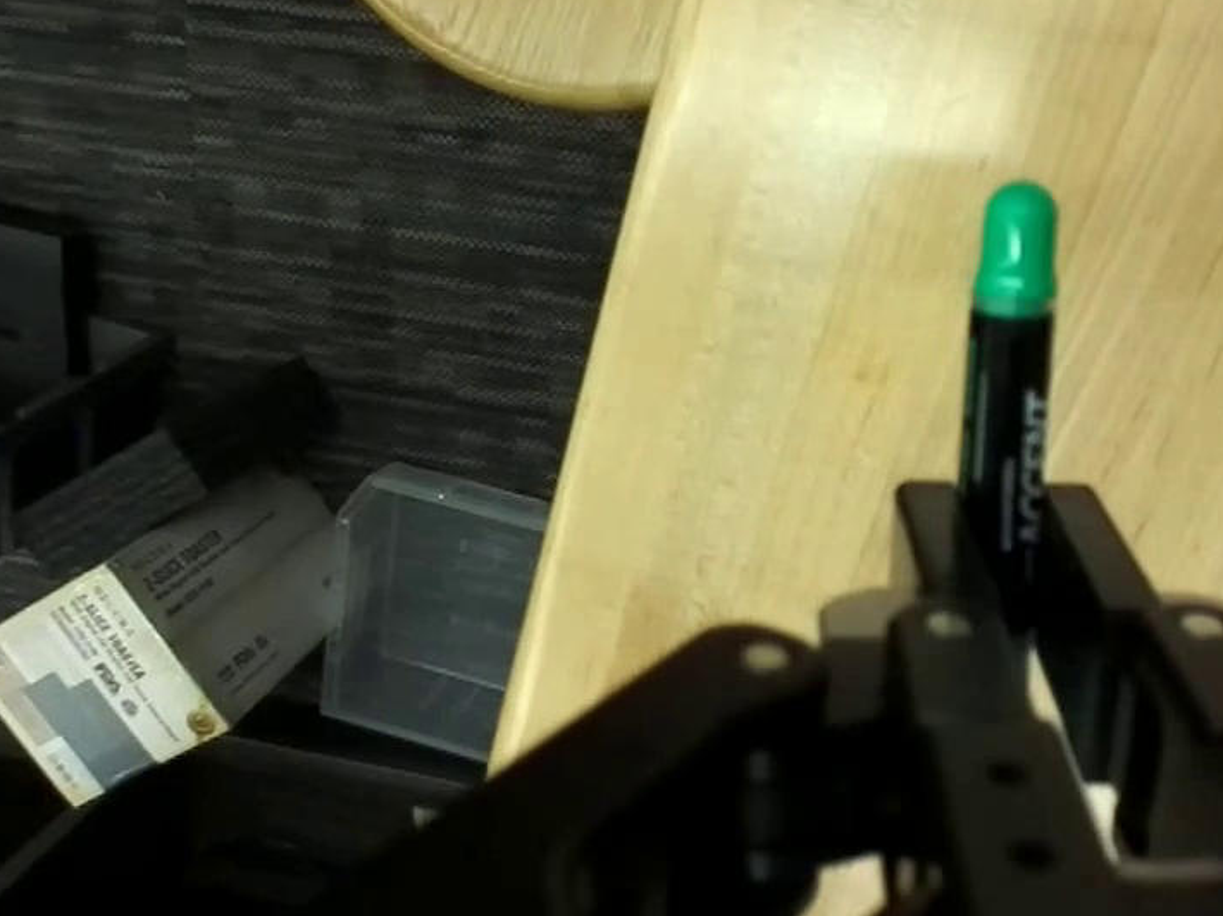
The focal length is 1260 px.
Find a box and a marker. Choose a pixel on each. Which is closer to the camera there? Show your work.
Box: at (136, 660), depth: about 123.6 cm
Marker: at (1010, 310), depth: about 15.5 cm
Depths: 15.5 < 123.6
Closer: marker
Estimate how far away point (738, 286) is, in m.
0.304
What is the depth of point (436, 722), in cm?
155.7
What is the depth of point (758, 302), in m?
0.304
